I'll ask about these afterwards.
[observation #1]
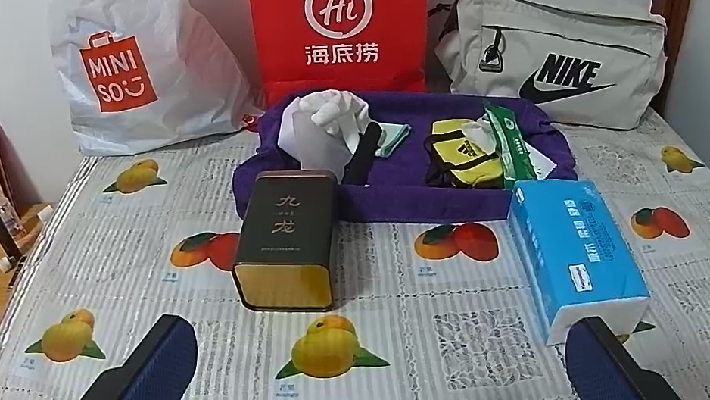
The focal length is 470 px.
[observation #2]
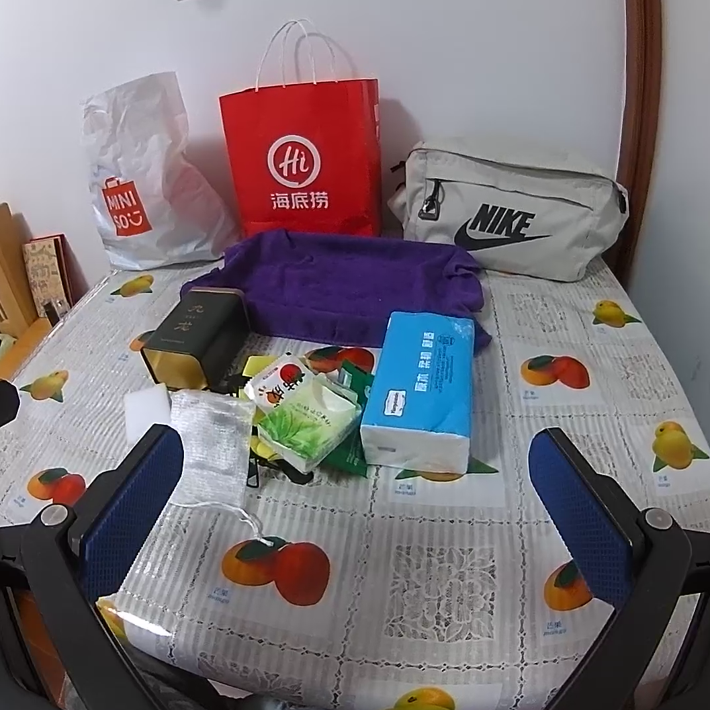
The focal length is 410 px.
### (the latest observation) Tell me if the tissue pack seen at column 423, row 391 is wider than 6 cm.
yes

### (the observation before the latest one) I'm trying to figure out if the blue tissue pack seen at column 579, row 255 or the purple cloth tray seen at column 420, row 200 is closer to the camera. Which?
Looking at the blue tissue pack seen at column 579, row 255 and the purple cloth tray seen at column 420, row 200, the camera sits closer to the blue tissue pack.

